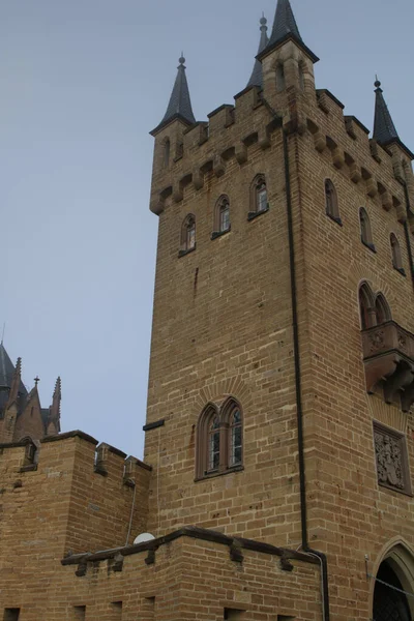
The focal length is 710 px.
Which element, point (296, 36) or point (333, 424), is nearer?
point (333, 424)

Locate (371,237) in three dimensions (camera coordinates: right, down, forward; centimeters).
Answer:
(435, -193, 1873)

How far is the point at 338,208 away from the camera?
1777cm

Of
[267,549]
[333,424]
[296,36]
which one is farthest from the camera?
[296,36]

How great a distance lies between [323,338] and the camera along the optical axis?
14875mm

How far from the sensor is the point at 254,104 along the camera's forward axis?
18.8 metres

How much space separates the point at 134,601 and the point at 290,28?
15.0 metres

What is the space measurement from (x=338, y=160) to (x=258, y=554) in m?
10.8

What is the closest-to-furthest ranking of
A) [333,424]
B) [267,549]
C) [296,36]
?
1. [267,549]
2. [333,424]
3. [296,36]

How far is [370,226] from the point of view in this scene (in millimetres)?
18891

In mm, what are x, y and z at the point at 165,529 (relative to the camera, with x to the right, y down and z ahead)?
(-921, 4808, 15523)

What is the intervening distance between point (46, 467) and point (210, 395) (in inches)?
154

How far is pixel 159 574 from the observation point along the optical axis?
35.9 ft

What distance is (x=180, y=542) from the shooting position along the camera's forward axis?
10586mm

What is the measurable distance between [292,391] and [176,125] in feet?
35.8

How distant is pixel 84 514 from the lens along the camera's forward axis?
1453 cm

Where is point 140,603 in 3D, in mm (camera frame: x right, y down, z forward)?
(-1054, 4632, 11156)

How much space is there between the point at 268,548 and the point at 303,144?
32.7ft

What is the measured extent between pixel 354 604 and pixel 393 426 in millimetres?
4526

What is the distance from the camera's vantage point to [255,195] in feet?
58.8

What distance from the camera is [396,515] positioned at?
14.7 meters

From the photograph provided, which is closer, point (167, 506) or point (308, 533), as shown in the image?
point (308, 533)

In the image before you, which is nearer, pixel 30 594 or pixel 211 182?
pixel 30 594
